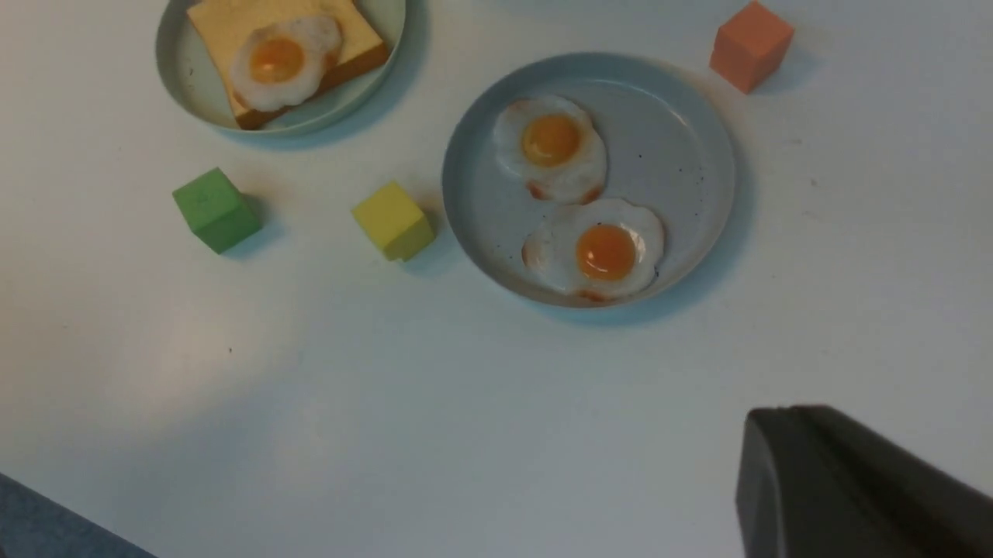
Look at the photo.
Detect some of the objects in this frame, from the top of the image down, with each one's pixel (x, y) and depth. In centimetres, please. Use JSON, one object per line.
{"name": "orange cube", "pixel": [752, 46], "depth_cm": 45.2}
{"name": "fried egg", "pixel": [279, 65], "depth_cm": 49.0}
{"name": "light green plate", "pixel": [186, 70], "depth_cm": 52.3}
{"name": "fried egg", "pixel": [548, 144], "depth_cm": 46.7}
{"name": "gray plate", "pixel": [670, 153], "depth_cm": 46.7}
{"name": "green cube", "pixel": [213, 209], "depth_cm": 44.6}
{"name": "yellow cube", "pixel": [395, 224], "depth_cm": 43.1}
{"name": "fried egg", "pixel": [610, 249], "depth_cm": 43.8}

